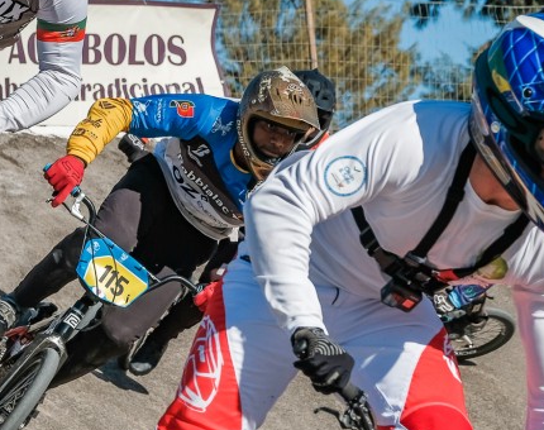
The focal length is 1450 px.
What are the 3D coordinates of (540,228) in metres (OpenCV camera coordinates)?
(0.70, 0.04, 3.86)

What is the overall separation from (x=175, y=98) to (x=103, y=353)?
1396mm

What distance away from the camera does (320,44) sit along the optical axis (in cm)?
1746

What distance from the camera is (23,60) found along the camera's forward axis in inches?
565

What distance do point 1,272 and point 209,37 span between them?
448cm

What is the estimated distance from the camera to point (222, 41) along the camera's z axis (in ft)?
54.6

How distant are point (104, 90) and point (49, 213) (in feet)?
7.30

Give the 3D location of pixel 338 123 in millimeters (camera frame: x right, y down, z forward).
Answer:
(801, -1111, 17697)

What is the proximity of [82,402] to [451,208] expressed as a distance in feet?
17.6

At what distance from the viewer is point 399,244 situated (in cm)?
415

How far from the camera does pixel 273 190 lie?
391cm

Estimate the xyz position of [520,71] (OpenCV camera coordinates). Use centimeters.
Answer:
(63, -37, 376)

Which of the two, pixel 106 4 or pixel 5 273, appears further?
pixel 106 4

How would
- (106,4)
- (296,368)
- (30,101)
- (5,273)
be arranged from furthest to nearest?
(106,4) → (5,273) → (30,101) → (296,368)

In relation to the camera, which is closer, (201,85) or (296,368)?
(296,368)

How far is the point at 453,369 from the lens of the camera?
426cm

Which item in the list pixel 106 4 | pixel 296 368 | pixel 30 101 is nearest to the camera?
pixel 296 368

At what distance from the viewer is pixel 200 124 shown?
7492 mm

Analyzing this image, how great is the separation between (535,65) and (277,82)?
10.1ft

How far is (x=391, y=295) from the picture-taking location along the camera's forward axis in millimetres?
4178

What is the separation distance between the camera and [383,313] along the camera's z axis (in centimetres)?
429

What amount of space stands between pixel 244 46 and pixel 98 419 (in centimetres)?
860

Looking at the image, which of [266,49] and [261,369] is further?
[266,49]
